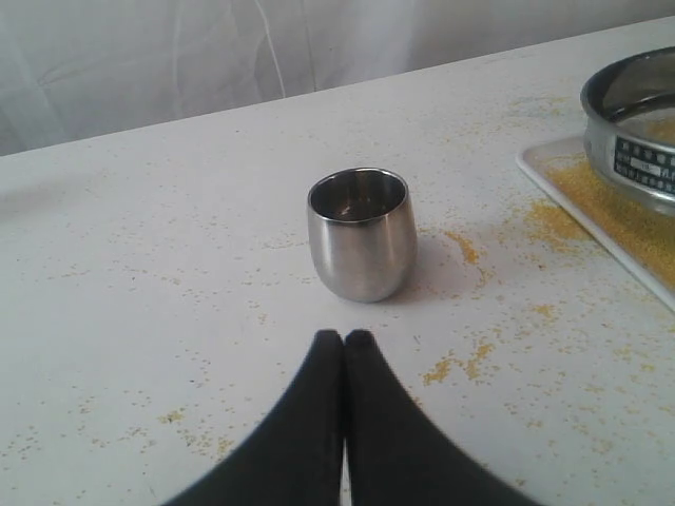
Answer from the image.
Q1. Give three numbers, x, y, z, in centimetres: the position of the small steel cup relative to the camera, with axes x forward, y left, z up.
A1. [36.7, -1.7, 1.4]

Q2. Along the camera axes (x forward, y left, z up), how far is the sieve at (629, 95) from the camera in each direction? Give signed values in centimetres.
A2. [45.6, -25.5, 11.7]

